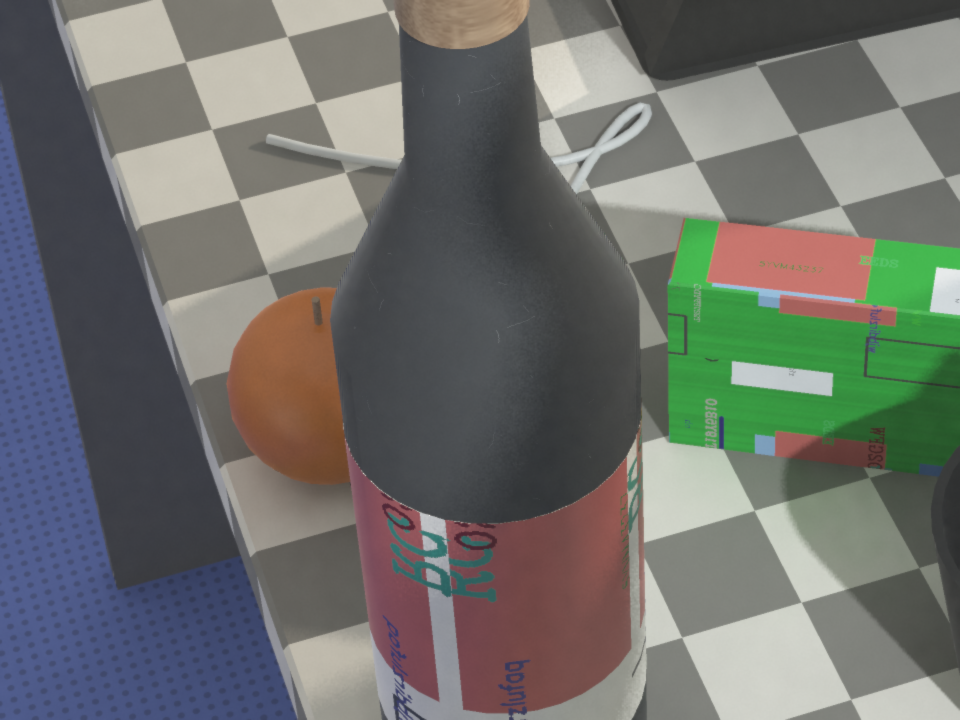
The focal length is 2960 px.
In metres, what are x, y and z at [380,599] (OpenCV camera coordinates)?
(-0.026, 0.063, 0.775)

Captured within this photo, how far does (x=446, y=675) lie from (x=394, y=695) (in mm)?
33

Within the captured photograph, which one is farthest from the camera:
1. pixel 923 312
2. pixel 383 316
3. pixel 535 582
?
pixel 923 312

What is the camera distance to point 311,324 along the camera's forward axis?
0.903 m

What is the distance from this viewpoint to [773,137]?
1.032 meters

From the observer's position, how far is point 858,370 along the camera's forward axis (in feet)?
2.935

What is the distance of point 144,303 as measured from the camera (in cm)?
164.8

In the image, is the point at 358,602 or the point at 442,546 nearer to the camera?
the point at 442,546

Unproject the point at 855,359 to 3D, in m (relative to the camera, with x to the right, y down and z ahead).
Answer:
(0.113, 0.000, 0.891)

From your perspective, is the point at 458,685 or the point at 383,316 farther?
the point at 458,685

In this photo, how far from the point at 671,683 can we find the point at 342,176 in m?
0.246

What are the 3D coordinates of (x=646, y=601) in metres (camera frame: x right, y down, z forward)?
(0.050, 0.073, 0.896)

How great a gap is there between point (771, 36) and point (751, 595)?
0.234 metres

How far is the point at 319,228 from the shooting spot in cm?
101.3

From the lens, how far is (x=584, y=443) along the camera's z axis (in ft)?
2.348

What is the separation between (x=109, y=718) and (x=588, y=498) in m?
1.059

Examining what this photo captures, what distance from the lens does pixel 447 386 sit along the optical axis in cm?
69.6

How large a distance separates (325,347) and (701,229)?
120 mm

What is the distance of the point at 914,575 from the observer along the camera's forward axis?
35.33 inches

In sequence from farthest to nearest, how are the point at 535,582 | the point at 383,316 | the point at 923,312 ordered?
the point at 923,312, the point at 535,582, the point at 383,316

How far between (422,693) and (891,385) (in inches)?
7.66

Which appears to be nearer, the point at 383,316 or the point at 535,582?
the point at 383,316

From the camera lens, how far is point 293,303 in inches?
35.89
